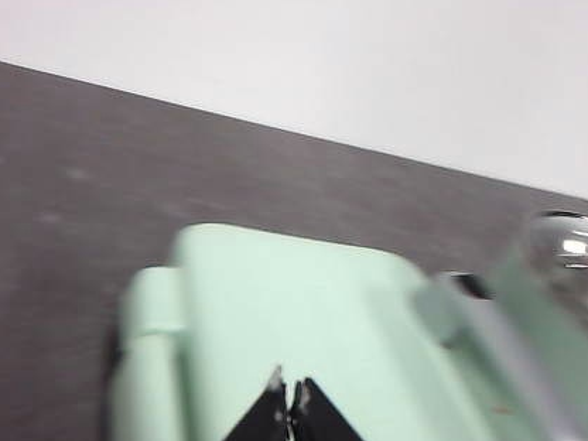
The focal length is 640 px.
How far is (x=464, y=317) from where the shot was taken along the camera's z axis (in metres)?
0.330

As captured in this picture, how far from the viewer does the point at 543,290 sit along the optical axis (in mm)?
346

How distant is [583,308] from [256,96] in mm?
495

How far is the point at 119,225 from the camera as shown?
490mm

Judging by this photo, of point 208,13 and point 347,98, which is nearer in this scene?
point 208,13

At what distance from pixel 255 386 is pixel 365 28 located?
1.796ft

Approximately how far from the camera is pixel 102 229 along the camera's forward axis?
478 mm

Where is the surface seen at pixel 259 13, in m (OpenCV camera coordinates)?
(-0.037, -0.220, 0.692)

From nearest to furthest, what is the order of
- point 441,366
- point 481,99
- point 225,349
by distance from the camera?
point 225,349 → point 441,366 → point 481,99

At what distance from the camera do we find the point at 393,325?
13.94 inches

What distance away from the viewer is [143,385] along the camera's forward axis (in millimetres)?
280

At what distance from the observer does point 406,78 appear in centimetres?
78.6

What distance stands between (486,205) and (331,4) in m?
0.314

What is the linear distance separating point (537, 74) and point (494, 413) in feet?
2.092

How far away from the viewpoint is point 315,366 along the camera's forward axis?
304 millimetres

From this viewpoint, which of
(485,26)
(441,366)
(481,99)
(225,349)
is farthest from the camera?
(481,99)

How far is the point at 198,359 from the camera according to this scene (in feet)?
0.956

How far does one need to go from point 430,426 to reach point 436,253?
36.7 centimetres

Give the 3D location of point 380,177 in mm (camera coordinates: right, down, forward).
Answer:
(104, -51, 769)

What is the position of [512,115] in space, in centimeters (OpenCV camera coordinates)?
(29.0, -14.0, 86.4)

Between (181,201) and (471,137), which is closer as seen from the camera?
(181,201)

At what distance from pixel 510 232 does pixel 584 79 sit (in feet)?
0.835

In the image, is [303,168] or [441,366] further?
[303,168]
